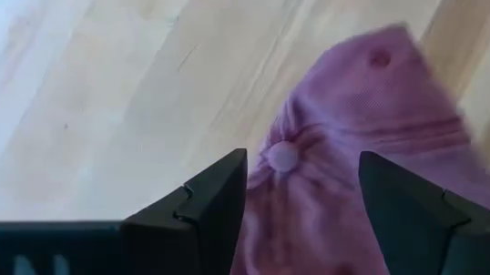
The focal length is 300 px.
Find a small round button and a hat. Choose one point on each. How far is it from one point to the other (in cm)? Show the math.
Small round button: pixel (282, 154), depth ≈ 15.8 cm
Hat: pixel (352, 122), depth ≈ 14.5 cm
Gap across the image ≈ 3.9 cm
Depth gap = 15.8 − 14.5 = 1.3 cm
Straight-line distance = √(gap across the image² + depth gap²) = √(3.9² + 1.3²) = 4.1 cm
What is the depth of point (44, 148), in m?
0.165
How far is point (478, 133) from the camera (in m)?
0.193
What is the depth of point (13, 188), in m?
0.164
